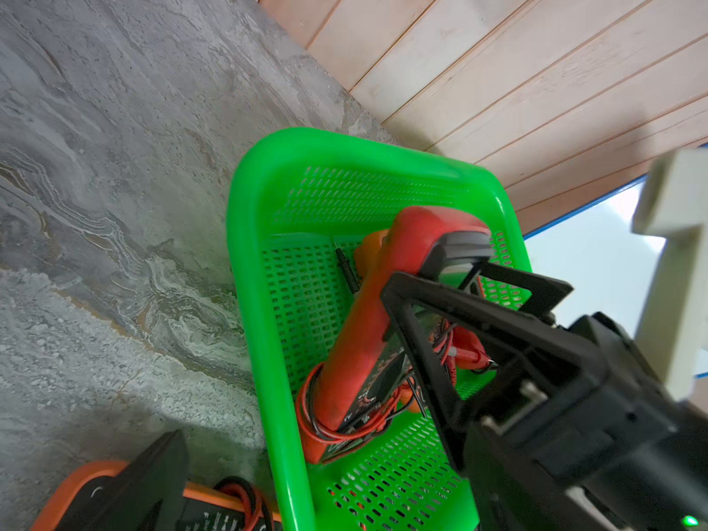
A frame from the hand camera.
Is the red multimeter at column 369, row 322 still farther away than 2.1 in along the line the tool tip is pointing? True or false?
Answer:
true
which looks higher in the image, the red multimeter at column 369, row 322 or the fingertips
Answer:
the red multimeter at column 369, row 322
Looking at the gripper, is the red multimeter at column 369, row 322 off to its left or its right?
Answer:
right
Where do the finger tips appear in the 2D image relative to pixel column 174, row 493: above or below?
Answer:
above
